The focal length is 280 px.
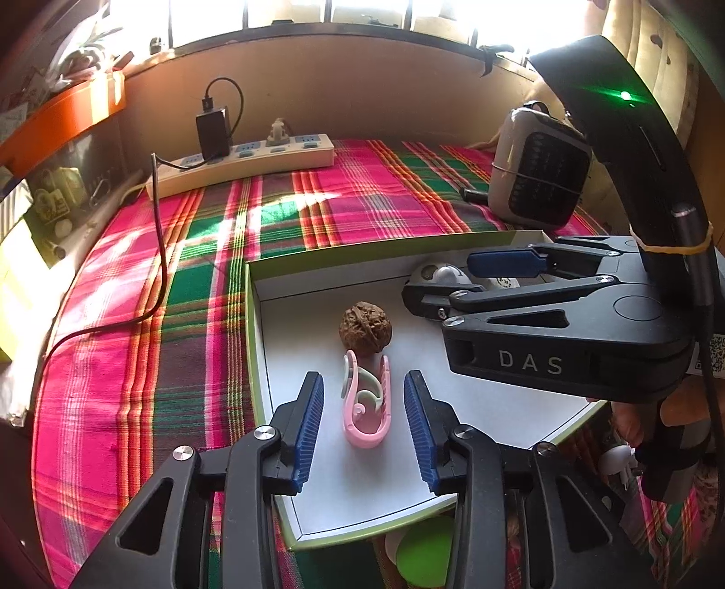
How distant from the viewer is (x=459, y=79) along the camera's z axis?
37.0 cm

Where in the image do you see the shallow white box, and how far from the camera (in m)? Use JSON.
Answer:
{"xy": [363, 489], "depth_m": 0.112}

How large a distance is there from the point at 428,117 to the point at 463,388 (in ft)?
1.641

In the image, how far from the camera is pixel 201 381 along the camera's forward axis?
0.139 m

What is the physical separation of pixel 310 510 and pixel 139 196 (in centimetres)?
42.3

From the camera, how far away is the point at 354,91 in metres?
0.378

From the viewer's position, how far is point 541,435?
130 mm

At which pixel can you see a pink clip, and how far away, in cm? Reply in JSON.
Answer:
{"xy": [367, 401], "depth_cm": 12.7}

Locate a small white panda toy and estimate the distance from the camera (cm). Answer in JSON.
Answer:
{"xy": [442, 273], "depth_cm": 17.0}

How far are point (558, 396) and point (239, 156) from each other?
39.8 centimetres

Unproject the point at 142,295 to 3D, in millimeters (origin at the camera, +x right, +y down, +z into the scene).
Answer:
(-174, -10, 171)

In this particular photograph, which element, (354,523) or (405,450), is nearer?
(354,523)

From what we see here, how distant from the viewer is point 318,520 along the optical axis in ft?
0.327

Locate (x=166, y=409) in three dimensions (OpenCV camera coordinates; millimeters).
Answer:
(-113, 58, 125)

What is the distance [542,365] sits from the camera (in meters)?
0.067

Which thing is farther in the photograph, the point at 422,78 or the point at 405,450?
the point at 422,78

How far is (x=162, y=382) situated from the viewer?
0.135 m

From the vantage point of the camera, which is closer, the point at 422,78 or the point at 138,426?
the point at 138,426

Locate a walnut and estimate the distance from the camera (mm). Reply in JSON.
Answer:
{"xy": [364, 332], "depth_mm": 143}

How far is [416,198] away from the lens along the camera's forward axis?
11.17 inches

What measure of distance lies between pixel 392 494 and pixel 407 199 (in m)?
0.266
